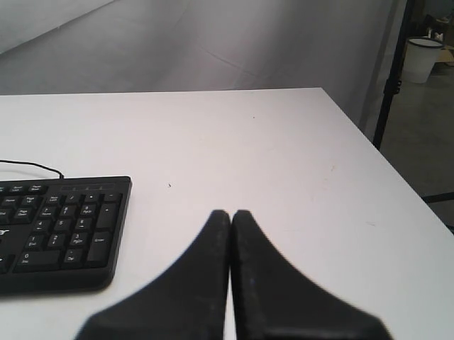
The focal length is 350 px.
Input: left or right for the keyboard at (62, 224)
Reply in plain English.
Output: With respect to the fingers, the keyboard at (62, 224) is located on the left.
Input: Tell me how far into the scene the keyboard at (62, 224) sits, measured from the camera. Reply in plain English.
Output: From the viewpoint of this photo, the keyboard at (62, 224) is 33.7 cm away.
